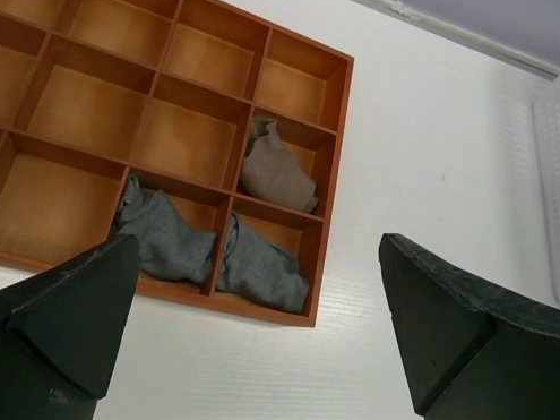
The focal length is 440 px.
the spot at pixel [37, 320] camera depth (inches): 3.5
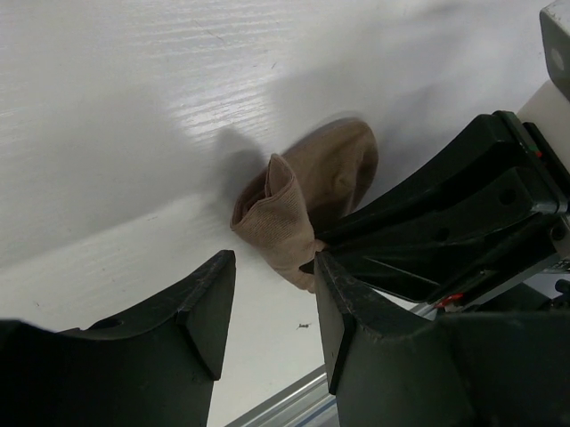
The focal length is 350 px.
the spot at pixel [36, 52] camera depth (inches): 4.7
